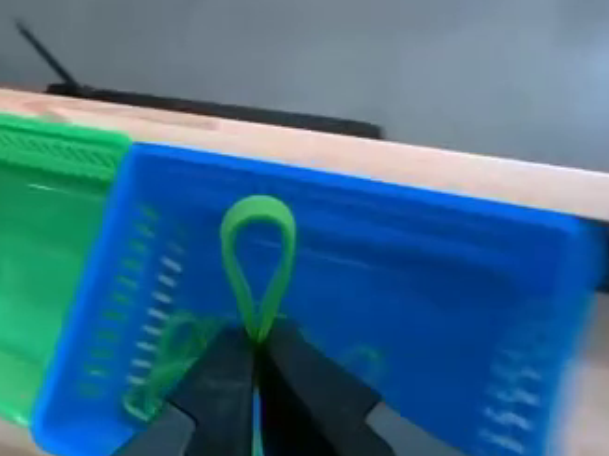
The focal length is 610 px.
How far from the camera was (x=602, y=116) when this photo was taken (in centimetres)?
112.5

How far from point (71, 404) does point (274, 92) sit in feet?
3.73

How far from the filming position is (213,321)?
249 mm

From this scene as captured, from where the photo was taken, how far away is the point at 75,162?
0.854ft

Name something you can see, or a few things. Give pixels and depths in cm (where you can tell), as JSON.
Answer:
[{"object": "green rubber band", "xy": [257, 276]}, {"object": "blue basket", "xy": [537, 265], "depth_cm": 20.0}]

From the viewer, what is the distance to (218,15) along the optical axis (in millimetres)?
1380

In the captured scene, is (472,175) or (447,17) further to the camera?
(447,17)

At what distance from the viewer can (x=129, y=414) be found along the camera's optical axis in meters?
0.23

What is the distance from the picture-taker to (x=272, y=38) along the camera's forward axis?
52.33 inches

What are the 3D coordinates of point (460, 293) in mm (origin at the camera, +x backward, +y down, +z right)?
(-234, 24, 56)

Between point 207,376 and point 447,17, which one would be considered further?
point 447,17

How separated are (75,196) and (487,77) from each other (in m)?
1.04

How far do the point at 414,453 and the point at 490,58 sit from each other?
48.56 inches

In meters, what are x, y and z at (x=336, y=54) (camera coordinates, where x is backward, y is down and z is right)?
(-1.281, -0.353, 0.059)

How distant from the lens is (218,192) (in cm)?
23.3

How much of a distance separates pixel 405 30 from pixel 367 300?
111.6cm

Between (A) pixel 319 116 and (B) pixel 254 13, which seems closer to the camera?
(A) pixel 319 116

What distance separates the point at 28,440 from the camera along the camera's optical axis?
10.14 inches
